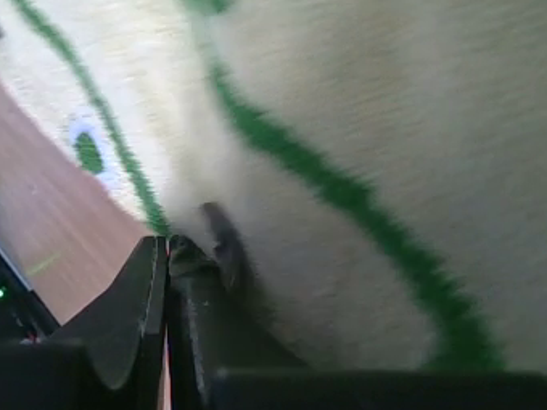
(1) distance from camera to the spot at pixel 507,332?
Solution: 3.2 inches.
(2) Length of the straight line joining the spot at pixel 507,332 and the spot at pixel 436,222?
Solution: 0.6 inches.
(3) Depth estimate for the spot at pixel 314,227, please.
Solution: 3.9 inches.
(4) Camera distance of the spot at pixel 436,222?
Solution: 3.1 inches.
